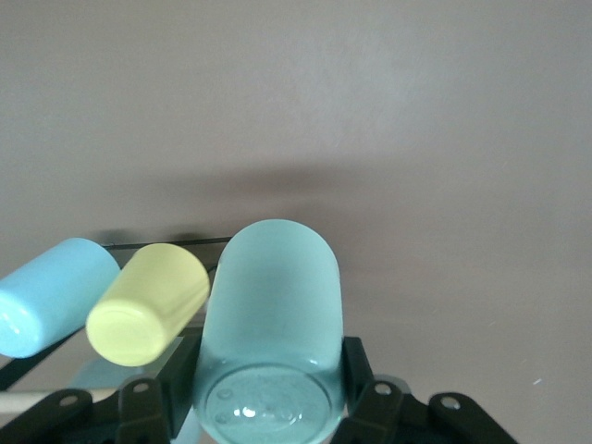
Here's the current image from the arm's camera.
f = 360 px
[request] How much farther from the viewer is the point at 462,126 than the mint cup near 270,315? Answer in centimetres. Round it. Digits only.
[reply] 23
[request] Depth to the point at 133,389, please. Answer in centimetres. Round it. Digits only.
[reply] 11
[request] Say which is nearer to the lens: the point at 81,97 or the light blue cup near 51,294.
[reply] light blue cup near 51,294
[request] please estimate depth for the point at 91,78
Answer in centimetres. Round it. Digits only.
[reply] 36
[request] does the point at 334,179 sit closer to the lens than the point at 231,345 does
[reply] no
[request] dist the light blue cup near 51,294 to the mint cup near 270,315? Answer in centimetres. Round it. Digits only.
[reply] 22
